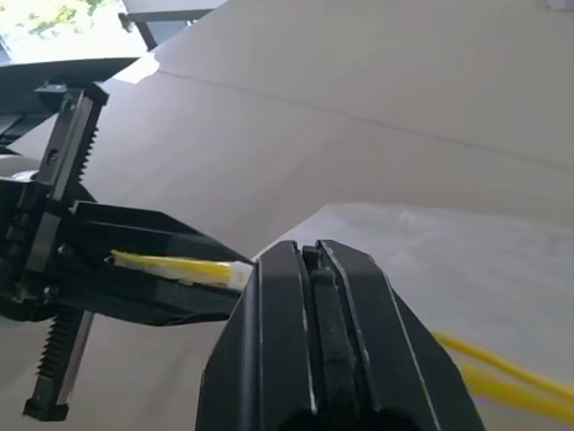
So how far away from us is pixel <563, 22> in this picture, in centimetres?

Close to 37.8cm.

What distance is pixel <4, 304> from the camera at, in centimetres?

I'd estimate 16.0cm.

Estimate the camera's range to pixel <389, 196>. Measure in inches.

Roughly 11.5in from the viewpoint.

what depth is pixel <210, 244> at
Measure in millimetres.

That's 140mm.

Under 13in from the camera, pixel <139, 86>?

nope

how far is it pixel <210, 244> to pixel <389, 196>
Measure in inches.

I'd say 6.8in.

